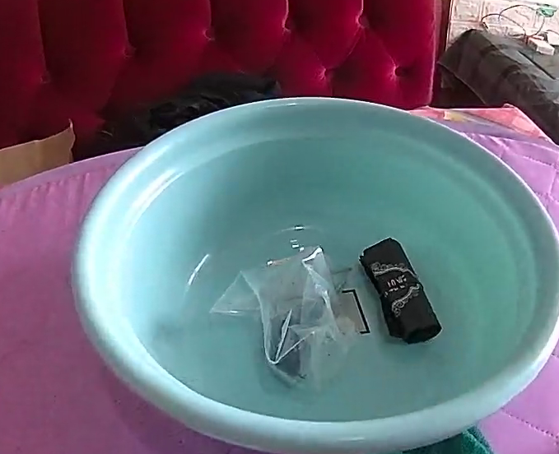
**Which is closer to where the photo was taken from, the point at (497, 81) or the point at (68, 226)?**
point at (68, 226)

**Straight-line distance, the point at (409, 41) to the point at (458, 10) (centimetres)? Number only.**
28.3

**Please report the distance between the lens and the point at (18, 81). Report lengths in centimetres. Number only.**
100.7

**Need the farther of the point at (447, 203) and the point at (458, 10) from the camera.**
point at (458, 10)

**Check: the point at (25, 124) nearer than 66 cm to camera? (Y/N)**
N

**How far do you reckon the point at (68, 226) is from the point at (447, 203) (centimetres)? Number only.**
30.9

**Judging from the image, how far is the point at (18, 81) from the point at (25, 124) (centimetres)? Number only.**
10.5

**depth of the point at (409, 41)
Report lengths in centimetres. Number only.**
118.7

